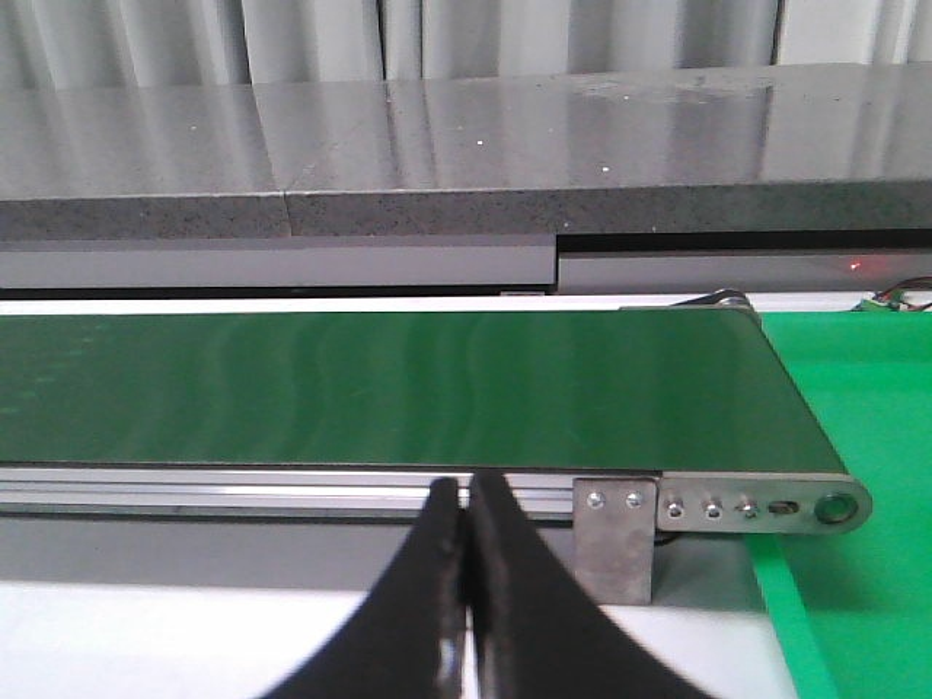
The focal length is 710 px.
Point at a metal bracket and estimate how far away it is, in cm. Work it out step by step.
Location: (613, 508)
Opposite edges: (574, 540), (653, 540)
Apparent span = 653 - 574 = 79 px
Real span ≈ 3.3 cm
Depth = focal length * real span / apparent span = 710 * 3.3 / 79 = 29.7 cm
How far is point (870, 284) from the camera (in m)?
0.586
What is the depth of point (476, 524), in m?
0.095
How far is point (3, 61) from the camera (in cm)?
118.8
